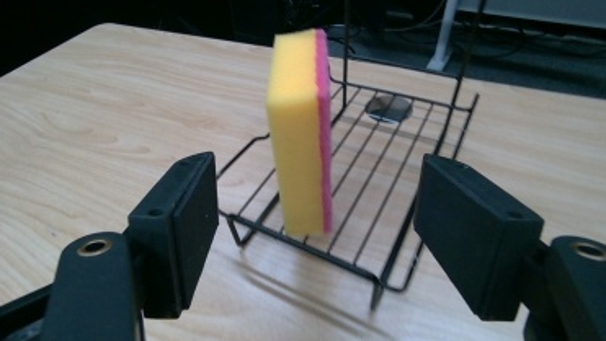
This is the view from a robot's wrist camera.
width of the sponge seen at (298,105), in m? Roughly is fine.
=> Just about 0.03 m.
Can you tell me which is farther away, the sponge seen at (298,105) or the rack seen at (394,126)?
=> the rack
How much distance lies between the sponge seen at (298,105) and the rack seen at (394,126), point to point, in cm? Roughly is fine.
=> Looks like 22 cm.
